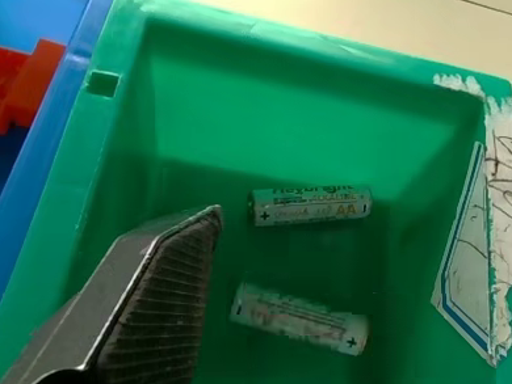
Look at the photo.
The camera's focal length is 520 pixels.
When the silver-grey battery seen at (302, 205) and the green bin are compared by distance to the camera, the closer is the green bin.
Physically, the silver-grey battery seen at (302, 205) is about 2 inches in length.
